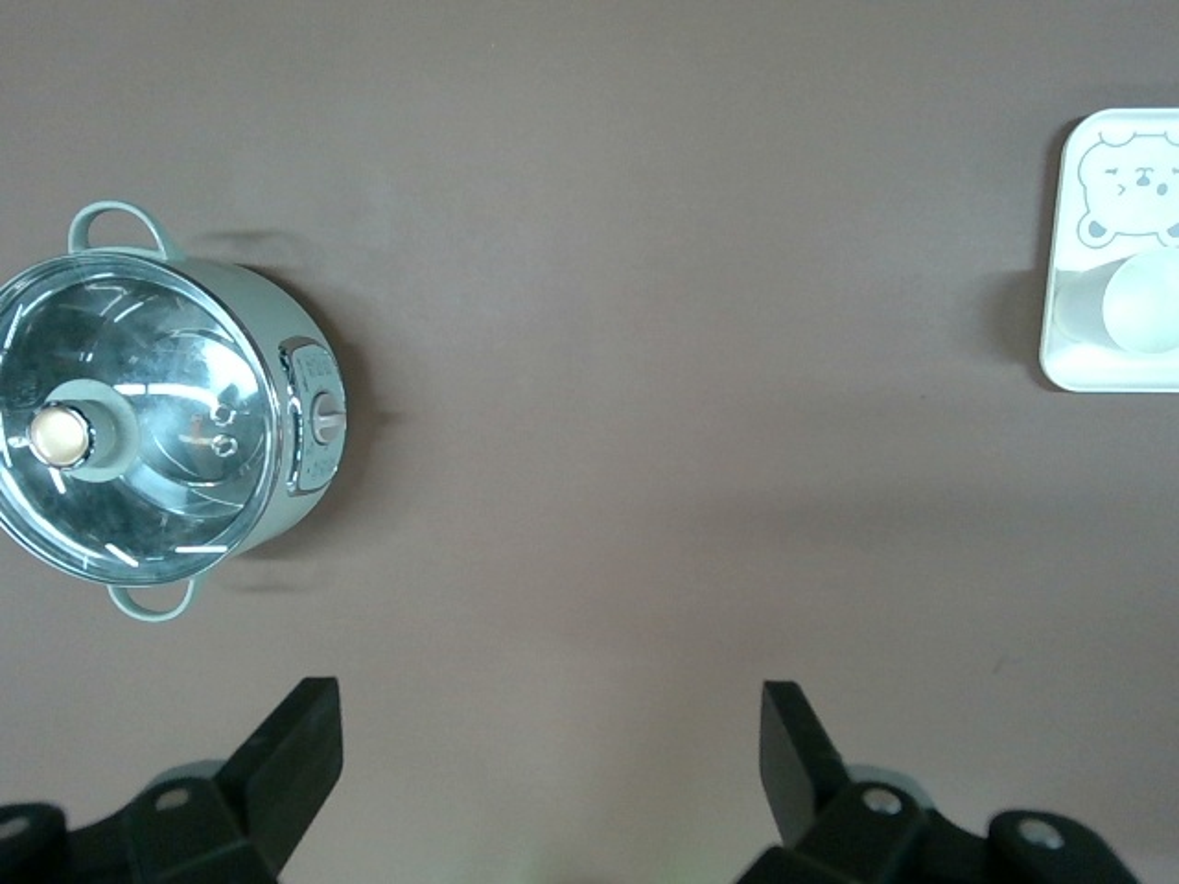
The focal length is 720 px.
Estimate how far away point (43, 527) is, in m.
0.533
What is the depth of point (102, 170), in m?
0.611
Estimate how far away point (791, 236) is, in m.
0.591
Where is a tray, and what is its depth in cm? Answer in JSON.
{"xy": [1078, 360], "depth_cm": 58.4}
